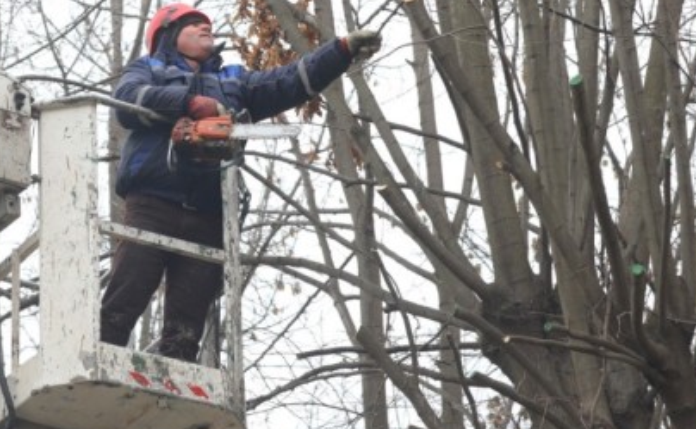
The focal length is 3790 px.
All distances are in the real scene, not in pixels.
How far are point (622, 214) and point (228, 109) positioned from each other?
258cm

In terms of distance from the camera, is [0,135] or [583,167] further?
[583,167]

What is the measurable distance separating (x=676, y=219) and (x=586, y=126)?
5.57 m

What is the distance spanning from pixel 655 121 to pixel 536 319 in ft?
3.71

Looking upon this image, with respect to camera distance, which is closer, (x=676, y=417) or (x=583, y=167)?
(x=676, y=417)

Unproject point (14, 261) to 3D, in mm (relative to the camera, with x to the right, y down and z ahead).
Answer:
(-1184, 166, 13458)

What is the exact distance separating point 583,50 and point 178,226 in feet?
9.43

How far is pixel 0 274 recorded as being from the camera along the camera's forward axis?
14082mm

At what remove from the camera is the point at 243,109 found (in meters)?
14.8

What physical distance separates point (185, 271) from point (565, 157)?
7.06ft

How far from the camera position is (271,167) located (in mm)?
24544

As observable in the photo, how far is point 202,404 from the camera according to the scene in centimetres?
1335

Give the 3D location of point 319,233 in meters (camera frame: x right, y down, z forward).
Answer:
(-0.14, 0.09, 18.43)

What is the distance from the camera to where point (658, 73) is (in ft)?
53.3

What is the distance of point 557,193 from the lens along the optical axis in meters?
15.6

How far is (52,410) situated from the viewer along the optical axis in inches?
519

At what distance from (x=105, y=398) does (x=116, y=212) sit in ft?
19.7

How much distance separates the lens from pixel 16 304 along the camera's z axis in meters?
13.3

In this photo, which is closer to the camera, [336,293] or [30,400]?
[30,400]

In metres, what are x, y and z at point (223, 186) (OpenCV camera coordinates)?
(-0.46, -0.10, 14.08)

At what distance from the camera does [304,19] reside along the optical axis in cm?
1640
